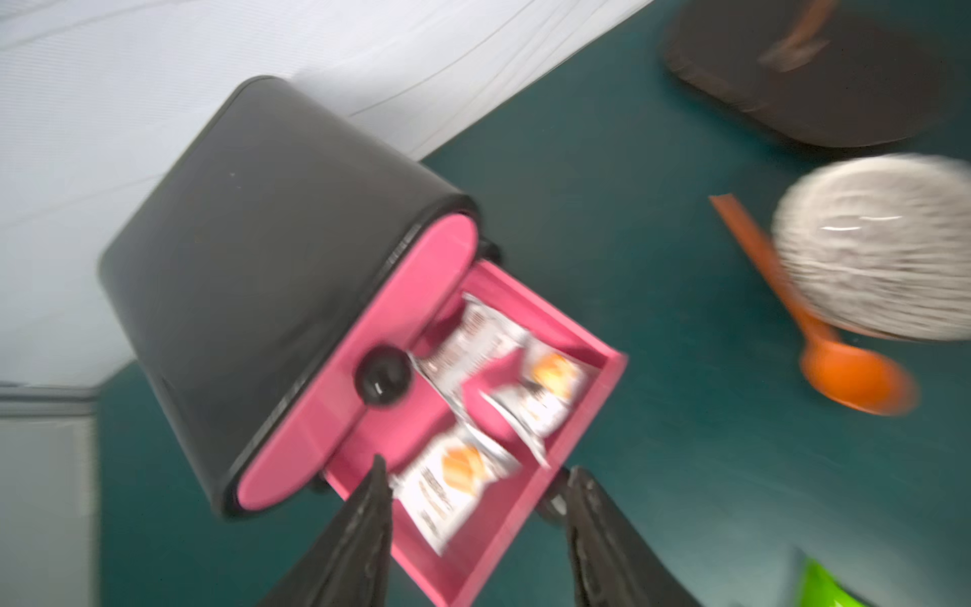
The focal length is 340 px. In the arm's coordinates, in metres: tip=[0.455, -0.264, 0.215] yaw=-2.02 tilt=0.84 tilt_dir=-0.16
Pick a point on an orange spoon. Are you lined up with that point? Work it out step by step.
Orange spoon: pixel (854, 376)
Spot straight below the gripper: (540, 453)
Gap right in the picture ~ 0.202 m
Gap up in the picture ~ 0.042 m
Picture right, in the arm's axes = (cos(yaw), sin(yaw)) = (cos(-2.02), sin(-2.02)) = (-0.434, -0.901)
Picture up, in the arm's axes = (-sin(yaw), cos(yaw)) = (0.901, -0.434)
Move = gap right * picture right + gap up * picture up = 0.202 * (-0.434, -0.901) + 0.042 * (0.901, -0.434) = (-0.050, -0.200) m
Goal = tip + move = (0.455, -0.264) + (-0.050, -0.200) = (0.405, -0.464) m
Length of the move = sqrt((-0.050)**2 + (-0.200)**2) = 0.206 m
Lined up (within 0.02 m)? 0.206 >= 0.02, so no
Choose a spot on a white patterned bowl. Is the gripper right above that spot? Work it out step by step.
White patterned bowl: pixel (871, 224)
Spot straight below the gripper: (540, 453)
Gap right in the picture ~ 0.222 m
Gap up in the picture ~ 0.132 m
Picture right, in the arm's axes = (cos(yaw), sin(yaw)) = (cos(-2.02), sin(-2.02)) = (-0.434, -0.901)
Picture up, in the arm's axes = (-sin(yaw), cos(yaw)) = (0.901, -0.434)
Move = gap right * picture right + gap up * picture up = 0.222 * (-0.434, -0.901) + 0.132 * (0.901, -0.434) = (0.023, -0.257) m
Goal = tip + move = (0.455, -0.264) + (0.023, -0.257) = (0.478, -0.521) m
Length of the move = sqrt(0.023**2 + (-0.257)**2) = 0.258 m
Lined up (within 0.02 m)? 0.258 >= 0.02, so no
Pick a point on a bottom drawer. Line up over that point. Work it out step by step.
Bottom drawer: pixel (396, 431)
Spot straight below the gripper: (540, 453)
Gap right in the picture ~ -0.101 m
Gap up in the picture ~ 0.010 m
Picture right, in the arm's axes = (cos(yaw), sin(yaw)) = (cos(-2.02), sin(-2.02)) = (-0.434, -0.901)
Picture up, in the arm's axes = (-sin(yaw), cos(yaw)) = (0.901, -0.434)
Move = gap right * picture right + gap up * picture up = -0.101 * (-0.434, -0.901) + 0.010 * (0.901, -0.434) = (0.053, 0.087) m
Goal = tip + move = (0.455, -0.264) + (0.053, 0.087) = (0.508, -0.177) m
Length of the move = sqrt(0.053**2 + 0.087**2) = 0.102 m
Lined up to begin with (within 0.02 m)? 0.102 >= 0.02, so no
